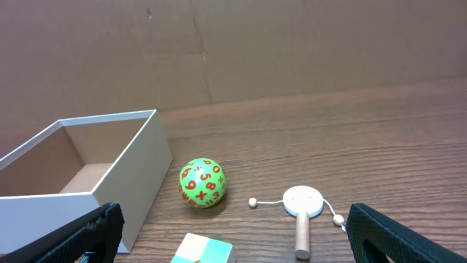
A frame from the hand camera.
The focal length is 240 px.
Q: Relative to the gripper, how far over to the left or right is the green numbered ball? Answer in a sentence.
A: Centering the tool tip on the green numbered ball calls for a sideways translation of 38 mm to the left.
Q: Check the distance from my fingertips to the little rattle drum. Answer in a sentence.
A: Measured at the fingertips, my distance to the little rattle drum is 235 mm.
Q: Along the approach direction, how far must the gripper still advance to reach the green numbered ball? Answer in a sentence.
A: The approach-axis offset between the TCP and the green numbered ball is 172 mm.
